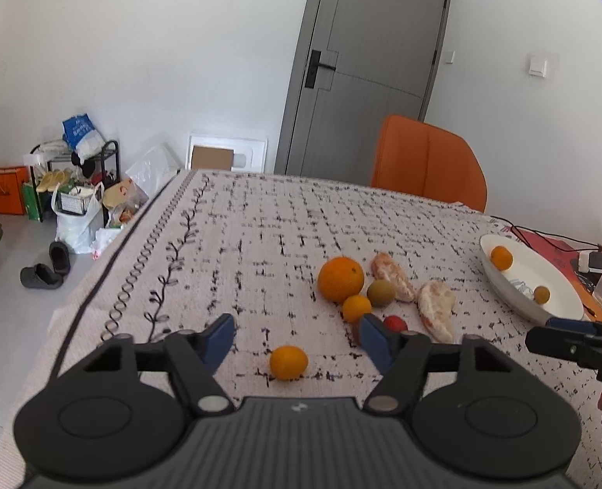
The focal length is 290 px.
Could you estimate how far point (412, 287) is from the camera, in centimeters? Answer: 30 cm.
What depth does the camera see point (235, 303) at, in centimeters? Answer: 23 cm.
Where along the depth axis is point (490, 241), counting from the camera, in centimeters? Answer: 38 cm.
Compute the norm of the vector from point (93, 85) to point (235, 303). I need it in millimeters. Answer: 1875 mm.
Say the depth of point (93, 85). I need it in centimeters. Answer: 122 cm.
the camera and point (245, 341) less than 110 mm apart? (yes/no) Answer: No.
